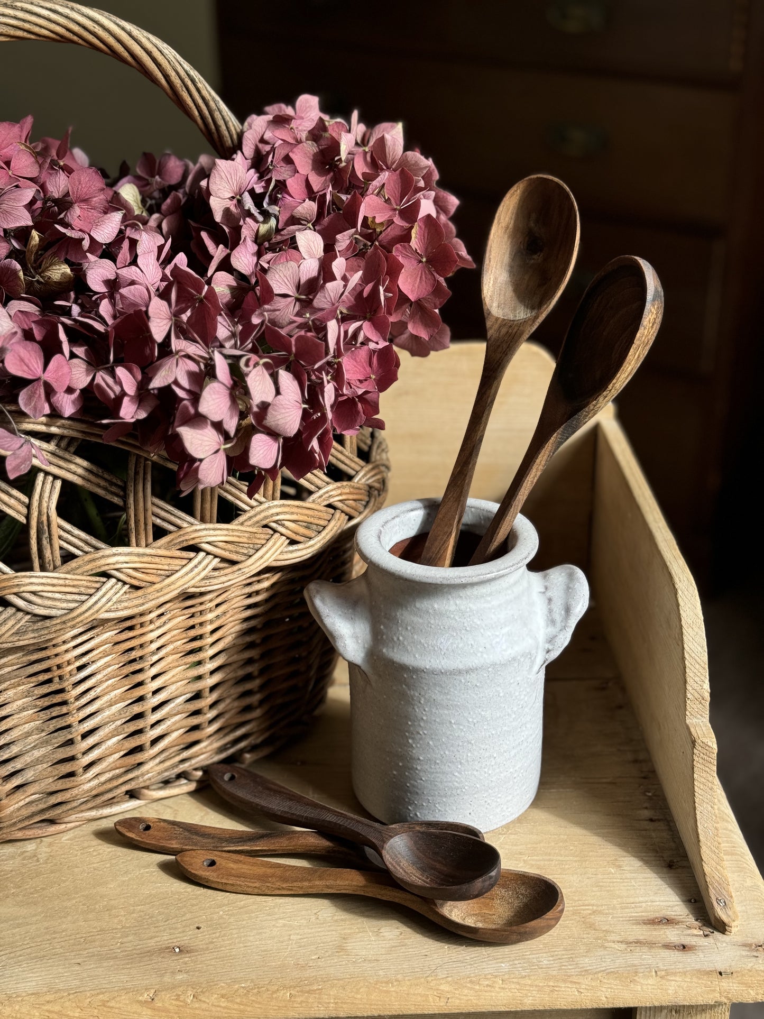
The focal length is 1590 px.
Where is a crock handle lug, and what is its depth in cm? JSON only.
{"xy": [561, 605], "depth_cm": 75.6}
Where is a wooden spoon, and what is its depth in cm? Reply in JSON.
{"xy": [511, 321], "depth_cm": 75.3}
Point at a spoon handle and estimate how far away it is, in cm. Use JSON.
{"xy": [232, 840], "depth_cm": 75.4}
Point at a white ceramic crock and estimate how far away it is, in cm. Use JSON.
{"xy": [446, 670], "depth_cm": 72.2}
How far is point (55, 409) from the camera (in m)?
0.69
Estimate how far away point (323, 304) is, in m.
0.70
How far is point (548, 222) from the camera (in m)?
0.76
